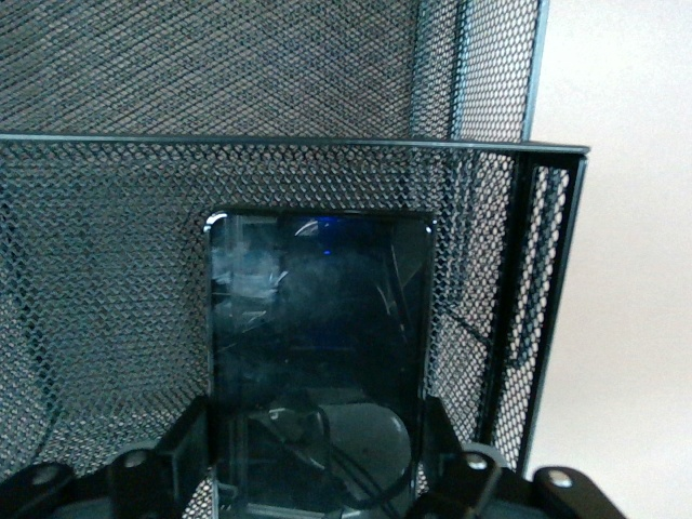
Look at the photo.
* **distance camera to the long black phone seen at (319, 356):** 5.6 inches.
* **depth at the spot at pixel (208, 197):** 9.9 inches.
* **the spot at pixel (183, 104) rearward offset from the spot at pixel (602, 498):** 5.6 inches.
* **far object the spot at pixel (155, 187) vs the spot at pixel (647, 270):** The spot at pixel (647, 270).
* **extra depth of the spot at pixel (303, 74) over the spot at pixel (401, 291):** 4.1 inches.
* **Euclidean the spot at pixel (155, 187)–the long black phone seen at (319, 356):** 6.5 inches.
